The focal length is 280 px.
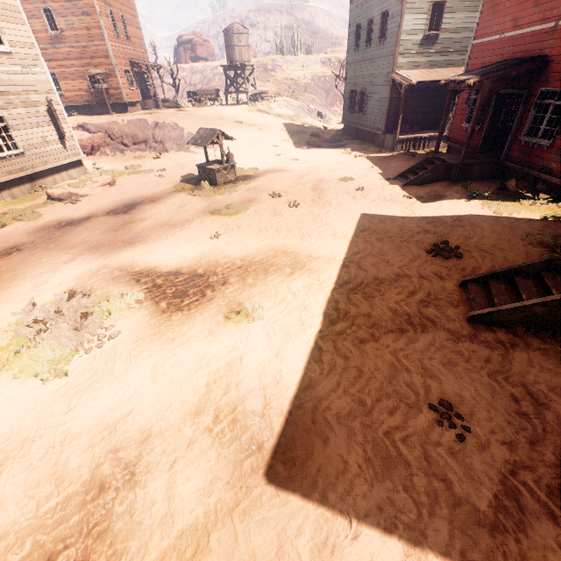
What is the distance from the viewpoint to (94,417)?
4090 mm

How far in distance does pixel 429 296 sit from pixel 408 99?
17106 millimetres

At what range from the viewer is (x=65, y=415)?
414 cm

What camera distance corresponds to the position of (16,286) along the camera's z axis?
7.09 meters

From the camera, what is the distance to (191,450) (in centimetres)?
362

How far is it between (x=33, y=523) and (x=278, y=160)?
17907 mm

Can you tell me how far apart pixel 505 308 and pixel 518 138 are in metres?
9.32

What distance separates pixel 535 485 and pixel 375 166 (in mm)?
14478

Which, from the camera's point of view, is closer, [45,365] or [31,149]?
[45,365]

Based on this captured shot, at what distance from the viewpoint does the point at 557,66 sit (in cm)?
878

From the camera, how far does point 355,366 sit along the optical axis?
178 inches

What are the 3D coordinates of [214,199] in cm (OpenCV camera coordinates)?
(-279, -341, 1181)

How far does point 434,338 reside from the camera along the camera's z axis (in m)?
4.95

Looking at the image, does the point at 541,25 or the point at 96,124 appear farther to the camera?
the point at 96,124

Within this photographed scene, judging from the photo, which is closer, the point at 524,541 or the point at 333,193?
the point at 524,541

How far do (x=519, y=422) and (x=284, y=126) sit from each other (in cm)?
2703

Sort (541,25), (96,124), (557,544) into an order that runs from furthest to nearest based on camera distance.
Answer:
(96,124) → (541,25) → (557,544)

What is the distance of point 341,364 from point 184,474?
2646 millimetres

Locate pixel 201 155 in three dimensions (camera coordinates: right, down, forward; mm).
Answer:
(-5599, -8816, 19797)

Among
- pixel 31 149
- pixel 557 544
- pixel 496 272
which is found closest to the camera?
pixel 557 544

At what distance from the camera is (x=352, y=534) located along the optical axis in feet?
9.43

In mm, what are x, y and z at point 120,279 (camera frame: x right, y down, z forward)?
(-3977, -33, 6973)

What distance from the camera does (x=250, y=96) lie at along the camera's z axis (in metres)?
34.2
